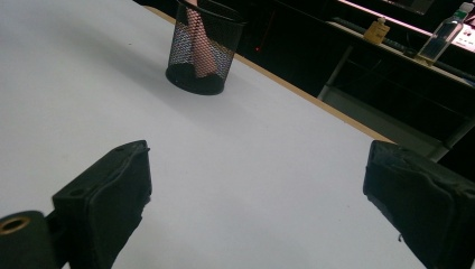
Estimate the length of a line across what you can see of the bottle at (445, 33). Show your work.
Real size ≈ 7.3 cm
Edge pixels: (438, 27), (452, 38)
Size in the image = √((452 − 438)² + (38 − 27)²) = 18 px
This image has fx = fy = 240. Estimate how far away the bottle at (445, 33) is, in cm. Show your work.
Depth = focal length × real size ÷ size in the image = 240 × 7.3 ÷ 18 = 97.3 cm
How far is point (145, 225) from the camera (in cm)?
15.3
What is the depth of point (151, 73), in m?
0.319
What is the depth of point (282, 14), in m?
1.134
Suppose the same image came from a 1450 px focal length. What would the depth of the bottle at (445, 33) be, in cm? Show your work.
Depth = focal length × real size ÷ size in the image = 1450 × 7.3 ÷ 18 = 588.1 cm
